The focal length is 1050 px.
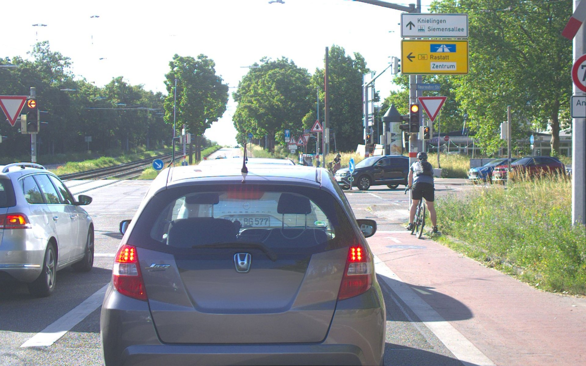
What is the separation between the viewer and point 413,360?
824 cm

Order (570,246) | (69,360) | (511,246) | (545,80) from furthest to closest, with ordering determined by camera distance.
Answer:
(545,80)
(511,246)
(570,246)
(69,360)

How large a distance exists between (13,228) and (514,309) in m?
5.33

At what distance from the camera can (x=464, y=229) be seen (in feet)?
62.6

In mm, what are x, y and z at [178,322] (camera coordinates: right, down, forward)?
(-622, 783, 5764)

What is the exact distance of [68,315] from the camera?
10400 mm

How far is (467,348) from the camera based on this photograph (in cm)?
882

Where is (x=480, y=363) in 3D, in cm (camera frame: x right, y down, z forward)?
(148, 142, 814)

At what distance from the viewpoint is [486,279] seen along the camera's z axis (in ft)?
45.9

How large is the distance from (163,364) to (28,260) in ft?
18.7

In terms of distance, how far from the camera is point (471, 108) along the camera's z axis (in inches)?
3124

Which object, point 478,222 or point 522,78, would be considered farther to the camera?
point 522,78

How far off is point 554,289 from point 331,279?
7519 millimetres

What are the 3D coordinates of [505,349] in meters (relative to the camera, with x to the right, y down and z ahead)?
(1.79, 1.41, 8.73)

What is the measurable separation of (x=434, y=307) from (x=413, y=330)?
155 cm

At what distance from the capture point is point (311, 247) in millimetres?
7265

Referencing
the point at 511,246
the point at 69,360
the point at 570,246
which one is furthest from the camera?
the point at 511,246

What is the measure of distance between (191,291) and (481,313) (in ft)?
19.1

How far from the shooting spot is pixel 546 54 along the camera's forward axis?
250ft

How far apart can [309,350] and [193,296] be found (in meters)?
0.71

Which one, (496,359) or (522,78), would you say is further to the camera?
(522,78)

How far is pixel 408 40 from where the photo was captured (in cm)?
2965

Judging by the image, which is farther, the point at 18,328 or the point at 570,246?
the point at 570,246
